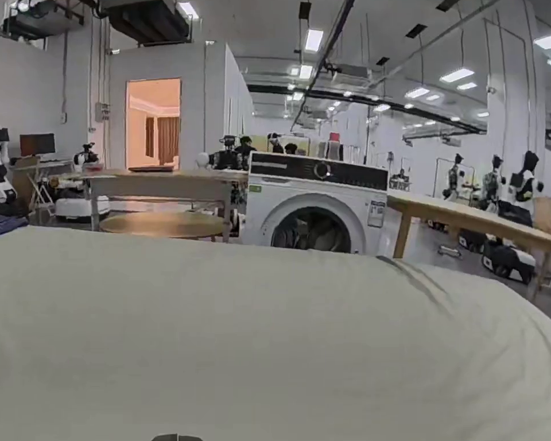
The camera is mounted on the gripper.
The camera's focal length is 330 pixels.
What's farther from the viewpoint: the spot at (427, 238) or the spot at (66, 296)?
the spot at (427, 238)
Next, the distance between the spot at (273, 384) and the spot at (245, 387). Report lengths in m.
0.03 meters
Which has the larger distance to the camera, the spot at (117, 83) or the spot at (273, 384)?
the spot at (117, 83)
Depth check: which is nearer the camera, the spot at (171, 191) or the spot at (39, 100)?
the spot at (171, 191)
